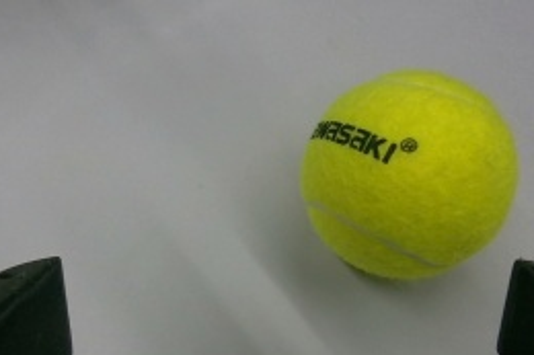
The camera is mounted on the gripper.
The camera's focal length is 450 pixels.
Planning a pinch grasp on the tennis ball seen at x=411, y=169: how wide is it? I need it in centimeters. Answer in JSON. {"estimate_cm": 5.9}
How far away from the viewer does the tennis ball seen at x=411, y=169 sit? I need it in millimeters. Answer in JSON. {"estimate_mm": 116}
